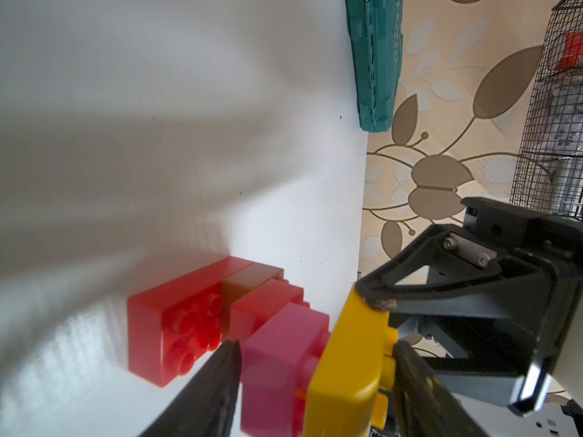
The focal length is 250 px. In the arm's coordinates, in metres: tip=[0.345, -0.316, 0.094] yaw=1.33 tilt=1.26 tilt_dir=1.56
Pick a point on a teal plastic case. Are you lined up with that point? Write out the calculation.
Teal plastic case: at (373, 3)
Where the gripper would land if lowered vertically: (242, 334)
Gap right in the picture ≈ 0.274 m
Gap up in the picture ≈ 0.223 m
Picture right, in the arm's axes = (cos(yaw), sin(yaw)) = (cos(1.33), sin(1.33)) = (0.238, 0.971)
Picture up, in the arm's axes = (-sin(yaw), cos(yaw)) = (-0.971, 0.238)
Move = gap right × picture right + gap up × picture up = 0.274 × (0.238, 0.971) + 0.223 × (-0.971, 0.238) = (-0.151, 0.319) m
Goal = tip + move = (0.345, -0.316) + (-0.151, 0.319) = (0.194, 0.003) m
Length of the move = √((-0.151)² + 0.319²) = 0.353 m
Lined up (within 0.02 m)? 0.353 ≥ 0.02, so no
